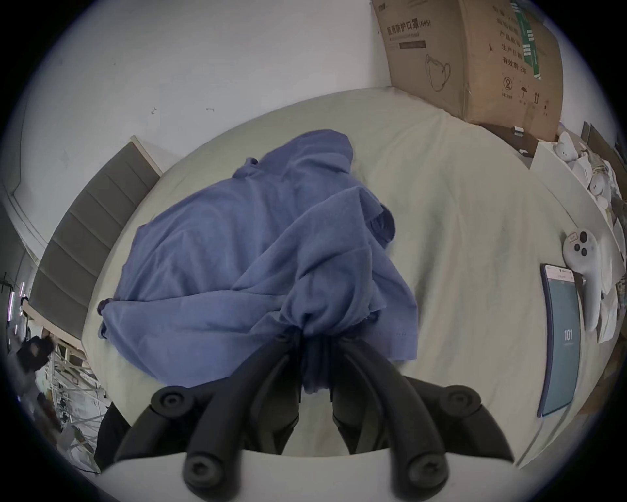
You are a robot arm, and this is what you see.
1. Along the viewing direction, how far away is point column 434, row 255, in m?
It's about 0.145 meters away.
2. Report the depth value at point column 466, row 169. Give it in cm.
It's 19.0 centimeters away.
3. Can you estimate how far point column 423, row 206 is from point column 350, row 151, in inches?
Best guess: 6.0 inches.
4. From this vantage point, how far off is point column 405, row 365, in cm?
10.7 centimeters.
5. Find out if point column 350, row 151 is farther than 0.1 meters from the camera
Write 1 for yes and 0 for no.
1
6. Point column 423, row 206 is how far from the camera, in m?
It's roughly 0.176 meters from the lens.
